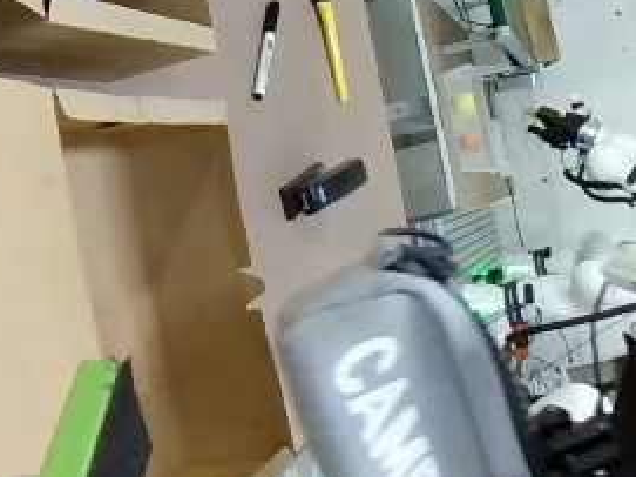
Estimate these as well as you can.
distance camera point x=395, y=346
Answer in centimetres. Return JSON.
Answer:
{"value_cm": 41.2}
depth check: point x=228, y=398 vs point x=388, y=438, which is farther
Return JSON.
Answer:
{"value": "point x=228, y=398"}
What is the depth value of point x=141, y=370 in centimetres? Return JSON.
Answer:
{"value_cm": 55.7}
